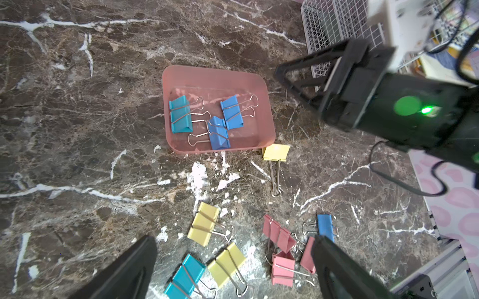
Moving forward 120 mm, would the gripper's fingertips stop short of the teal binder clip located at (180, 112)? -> yes
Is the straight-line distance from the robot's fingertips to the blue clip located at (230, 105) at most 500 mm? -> yes
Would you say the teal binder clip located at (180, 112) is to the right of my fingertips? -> no
